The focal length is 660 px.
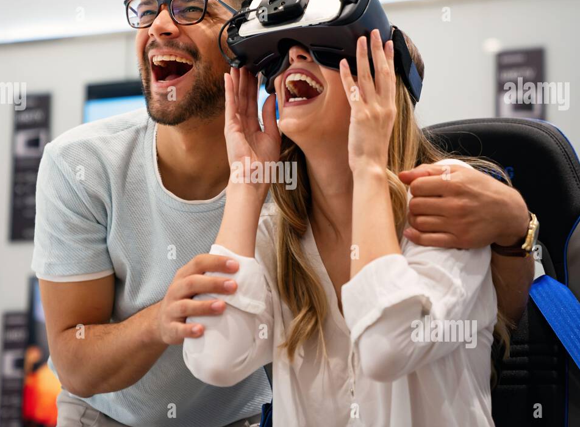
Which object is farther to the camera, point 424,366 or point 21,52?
point 21,52

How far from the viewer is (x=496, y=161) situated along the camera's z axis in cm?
122

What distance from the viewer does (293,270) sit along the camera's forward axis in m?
1.04

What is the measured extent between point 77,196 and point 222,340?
23.4 inches

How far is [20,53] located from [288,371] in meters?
3.01

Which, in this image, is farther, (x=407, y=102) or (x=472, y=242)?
(x=407, y=102)

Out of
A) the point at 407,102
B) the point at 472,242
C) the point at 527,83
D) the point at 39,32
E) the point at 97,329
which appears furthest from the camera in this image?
the point at 39,32

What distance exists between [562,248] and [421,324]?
444 mm

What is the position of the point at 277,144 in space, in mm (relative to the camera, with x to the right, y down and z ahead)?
(-20, -114, 1101)

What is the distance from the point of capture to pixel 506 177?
1106mm

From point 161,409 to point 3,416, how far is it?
2.21 meters

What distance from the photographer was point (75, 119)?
330 centimetres

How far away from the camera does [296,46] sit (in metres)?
0.99

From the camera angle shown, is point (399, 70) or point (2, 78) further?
point (2, 78)

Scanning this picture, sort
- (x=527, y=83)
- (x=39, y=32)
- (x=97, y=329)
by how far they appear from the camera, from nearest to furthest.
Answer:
(x=97, y=329) < (x=527, y=83) < (x=39, y=32)

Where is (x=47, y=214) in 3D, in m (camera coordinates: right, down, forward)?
(-0.51, 0.00, 1.37)

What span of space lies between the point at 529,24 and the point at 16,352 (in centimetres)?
279

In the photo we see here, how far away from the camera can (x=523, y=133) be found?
1200 mm

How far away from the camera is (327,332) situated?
39.8 inches

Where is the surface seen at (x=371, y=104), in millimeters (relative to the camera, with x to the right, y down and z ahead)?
(114, -153, 932)

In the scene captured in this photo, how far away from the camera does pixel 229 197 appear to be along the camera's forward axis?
3.33 ft

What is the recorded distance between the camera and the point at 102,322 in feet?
4.47

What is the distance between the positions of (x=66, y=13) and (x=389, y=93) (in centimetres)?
286
